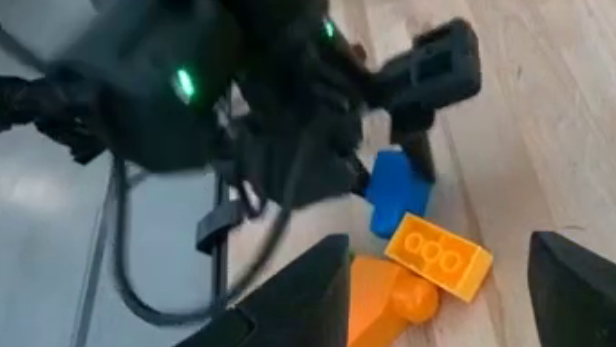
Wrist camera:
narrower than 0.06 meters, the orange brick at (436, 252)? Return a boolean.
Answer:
true
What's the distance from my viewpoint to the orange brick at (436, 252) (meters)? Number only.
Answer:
0.360
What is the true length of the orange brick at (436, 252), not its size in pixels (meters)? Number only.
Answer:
0.064
